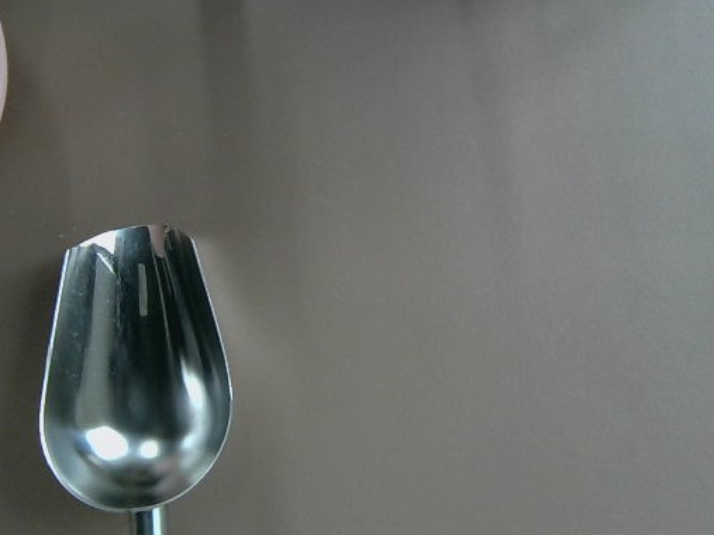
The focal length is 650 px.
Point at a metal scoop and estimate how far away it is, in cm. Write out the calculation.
Pixel: (135, 363)
Endpoints: (40, 392), (230, 419)
Size in pixels = √((230 - 40)² + (419 - 392)²) = 192 px
True size ≈ 9.8 cm
Distance = focal length × true size / size in pixels = 650 × 9.8 / 192 = 33.2 cm
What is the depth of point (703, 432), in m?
0.367
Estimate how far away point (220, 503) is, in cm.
36.4
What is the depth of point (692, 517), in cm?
36.5
